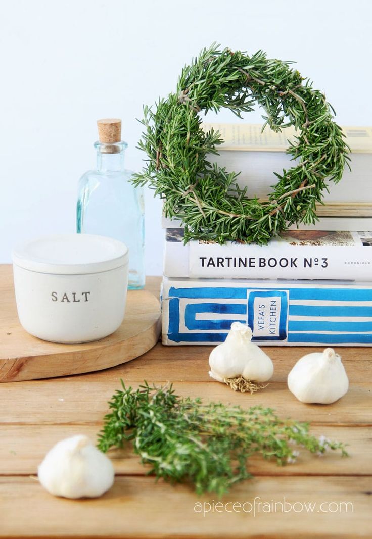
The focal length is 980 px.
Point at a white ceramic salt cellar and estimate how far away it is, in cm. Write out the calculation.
Pixel: (71, 287)
Opposite edges: (15, 294), (127, 279)
Size in pixels = √((127 - 15)² + (294 - 279)²) = 113 px
Real size ≈ 9.5 cm
Depth = focal length · real size / size in pixels = 980 · 9.5 / 113 = 82.4 cm
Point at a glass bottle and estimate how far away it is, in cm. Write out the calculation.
Pixel: (113, 200)
Opposite edges: (99, 120), (131, 289)
Size in pixels = √((131 - 99)² + (289 - 120)²) = 172 px
Real size ≈ 16.7 cm
Depth = focal length · real size / size in pixels = 980 · 16.7 / 172 = 95.2 cm
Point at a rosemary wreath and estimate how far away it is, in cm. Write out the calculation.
Pixel: (217, 184)
Opposite edges: (134, 176), (336, 125)
Size in pixels = √((336 - 134)² + (176 - 125)²) = 208 px
Real size ≈ 18.8 cm
Depth = focal length · real size / size in pixels = 980 · 18.8 / 208 = 88.6 cm
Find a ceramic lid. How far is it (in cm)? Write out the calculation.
Pixel: (71, 254)
Opposite edges: (13, 255), (127, 253)
Size in pixels = √((127 - 13)² + (255 - 253)²) = 114 px
Real size ≈ 9.8 cm
Depth = focal length · real size / size in pixels = 980 · 9.8 / 114 = 84.2 cm
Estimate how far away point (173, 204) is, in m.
0.900
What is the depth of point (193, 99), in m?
0.877
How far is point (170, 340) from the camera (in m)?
0.910
